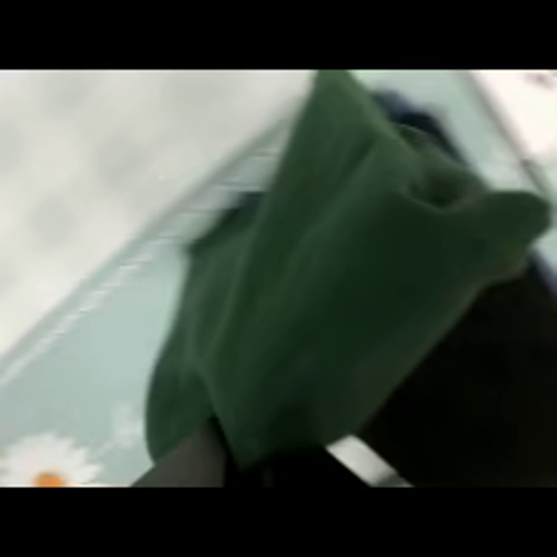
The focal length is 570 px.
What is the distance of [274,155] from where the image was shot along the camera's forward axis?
0.490 meters

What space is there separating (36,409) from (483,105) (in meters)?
0.499

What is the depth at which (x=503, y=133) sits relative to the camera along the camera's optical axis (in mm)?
446

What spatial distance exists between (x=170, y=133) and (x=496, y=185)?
0.277 meters

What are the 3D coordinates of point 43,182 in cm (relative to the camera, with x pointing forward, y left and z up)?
(54.3, 18.9, 12.1)

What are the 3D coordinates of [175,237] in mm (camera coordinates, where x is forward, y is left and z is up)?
(525, 61, 67)

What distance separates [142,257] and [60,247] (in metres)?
0.084

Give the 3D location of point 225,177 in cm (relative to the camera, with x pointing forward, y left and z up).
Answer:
(50.5, 1.5, 11.7)

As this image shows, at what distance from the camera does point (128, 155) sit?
52.0 cm

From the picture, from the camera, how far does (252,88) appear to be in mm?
483

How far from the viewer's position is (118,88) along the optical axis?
51.0 cm

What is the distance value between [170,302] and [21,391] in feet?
0.630

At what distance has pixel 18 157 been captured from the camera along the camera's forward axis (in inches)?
21.31

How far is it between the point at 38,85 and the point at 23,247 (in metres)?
0.151

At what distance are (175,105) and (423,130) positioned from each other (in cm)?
21.3

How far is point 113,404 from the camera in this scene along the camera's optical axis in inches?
22.36

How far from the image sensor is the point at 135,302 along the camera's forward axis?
54.4 centimetres

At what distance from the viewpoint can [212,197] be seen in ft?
1.675
